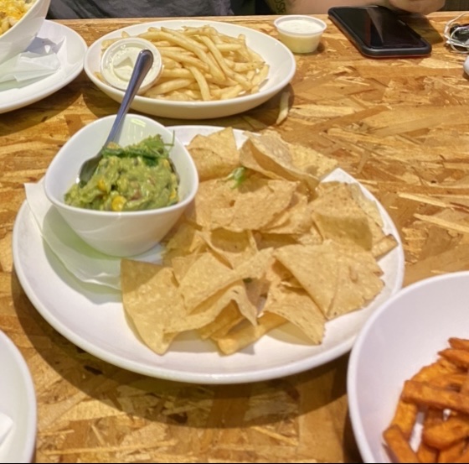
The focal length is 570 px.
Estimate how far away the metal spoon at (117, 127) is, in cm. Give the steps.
Edge pixels: (151, 51), (83, 185)
True span parallel to the image plane ≈ 12.3 cm
Apparent span = √((151 - 83)² + (185 - 51)²) = 150 px
Depth = focal length · true span / apparent span = 570 · 12.3 / 150 = 46.7 cm
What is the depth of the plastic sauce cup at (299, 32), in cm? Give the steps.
Edge pixels: (274, 25), (326, 25)
True span parallel to the image plane ≈ 6.7 cm
Apparent span = 326 - 274 = 52 px
Depth = focal length · true span / apparent span = 570 · 6.7 / 52 = 73.4 cm
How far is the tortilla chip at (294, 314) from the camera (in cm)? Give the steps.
Edge pixels: (268, 291), (324, 329)
True span parallel to the image plane ≈ 4.0 cm
Apparent span = √((324 - 268)² + (329 - 291)²) = 68 px
Depth = focal length · true span / apparent span = 570 · 4.0 / 68 = 33.5 cm
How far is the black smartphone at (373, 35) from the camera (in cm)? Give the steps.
Edge pixels: (328, 11), (430, 52)
True span parallel to the image plane ≈ 14.6 cm
Apparent span = √((430 - 328)² + (52 - 11)²) = 110 px
Depth = focal length · true span / apparent span = 570 · 14.6 / 110 = 75.7 cm
